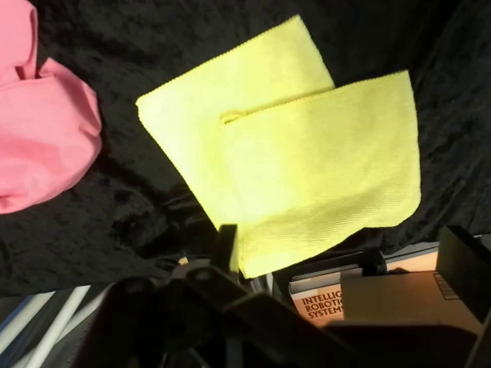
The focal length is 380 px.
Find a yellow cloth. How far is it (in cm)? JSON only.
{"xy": [291, 151], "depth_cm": 31.5}
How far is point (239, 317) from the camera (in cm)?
8.9
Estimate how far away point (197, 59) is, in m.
0.297
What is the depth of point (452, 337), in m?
0.091
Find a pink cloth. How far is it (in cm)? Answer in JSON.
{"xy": [20, 124], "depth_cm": 30.4}
